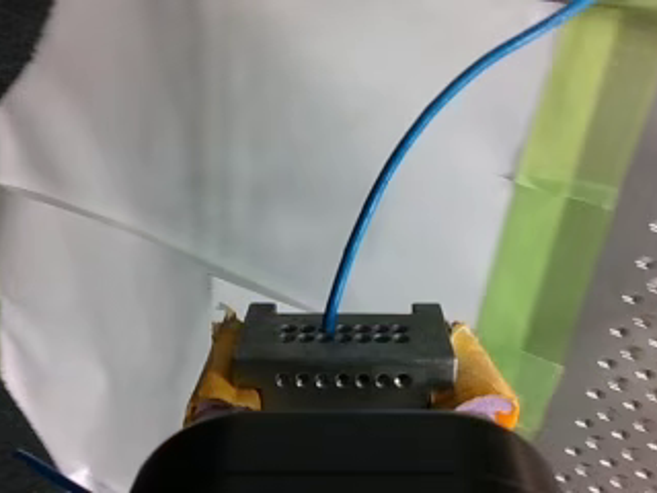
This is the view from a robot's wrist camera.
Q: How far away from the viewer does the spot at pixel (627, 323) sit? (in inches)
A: 13.0 inches
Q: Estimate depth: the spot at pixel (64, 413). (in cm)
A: 53.4 centimeters
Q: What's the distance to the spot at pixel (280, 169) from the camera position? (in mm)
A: 384 millimeters
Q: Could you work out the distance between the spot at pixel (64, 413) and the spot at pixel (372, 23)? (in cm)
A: 41.5 centimeters
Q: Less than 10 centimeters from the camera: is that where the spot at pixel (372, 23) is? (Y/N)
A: N
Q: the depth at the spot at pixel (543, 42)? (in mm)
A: 308 millimeters
